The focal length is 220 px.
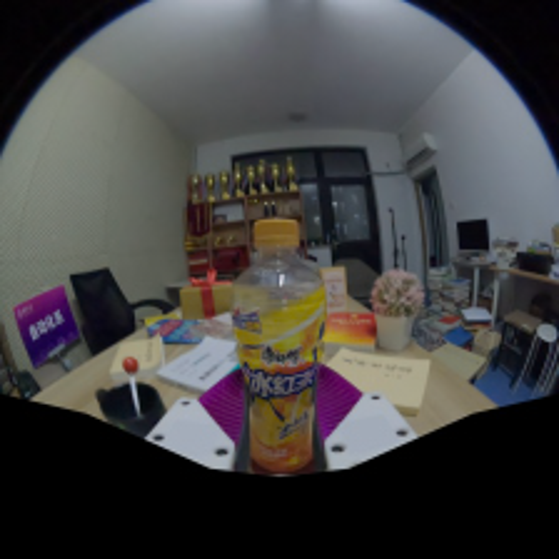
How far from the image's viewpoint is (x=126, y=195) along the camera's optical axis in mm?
1640

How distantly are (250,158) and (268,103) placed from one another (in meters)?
1.11

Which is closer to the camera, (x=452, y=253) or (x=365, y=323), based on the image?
(x=365, y=323)

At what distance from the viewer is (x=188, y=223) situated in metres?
3.06

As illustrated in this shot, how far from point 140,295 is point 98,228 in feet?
2.81

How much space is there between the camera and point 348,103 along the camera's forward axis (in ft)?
7.09

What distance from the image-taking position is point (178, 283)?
2619 millimetres

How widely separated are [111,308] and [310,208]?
2947 mm

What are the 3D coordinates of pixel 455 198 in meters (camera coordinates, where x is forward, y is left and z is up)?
(1.948, -2.255, 1.032)

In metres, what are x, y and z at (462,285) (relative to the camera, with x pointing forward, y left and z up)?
(1.588, -1.824, -0.070)

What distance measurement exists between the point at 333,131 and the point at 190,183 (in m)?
2.52

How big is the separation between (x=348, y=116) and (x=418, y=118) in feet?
3.77

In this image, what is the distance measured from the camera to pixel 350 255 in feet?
10.71

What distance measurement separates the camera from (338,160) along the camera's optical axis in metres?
3.11

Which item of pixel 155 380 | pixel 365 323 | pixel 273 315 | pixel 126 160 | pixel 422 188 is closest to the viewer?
pixel 273 315

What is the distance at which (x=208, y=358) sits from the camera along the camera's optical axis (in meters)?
0.41

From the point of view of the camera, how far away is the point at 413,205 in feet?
9.99

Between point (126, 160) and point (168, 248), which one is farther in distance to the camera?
point (168, 248)

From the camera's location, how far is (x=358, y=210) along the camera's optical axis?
3.18 metres

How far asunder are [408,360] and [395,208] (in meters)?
3.49

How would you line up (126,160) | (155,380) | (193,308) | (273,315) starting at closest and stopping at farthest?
(273,315) < (155,380) < (193,308) < (126,160)

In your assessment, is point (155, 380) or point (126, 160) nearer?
point (155, 380)

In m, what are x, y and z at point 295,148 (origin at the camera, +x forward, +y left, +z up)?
(3.116, -0.257, 2.129)
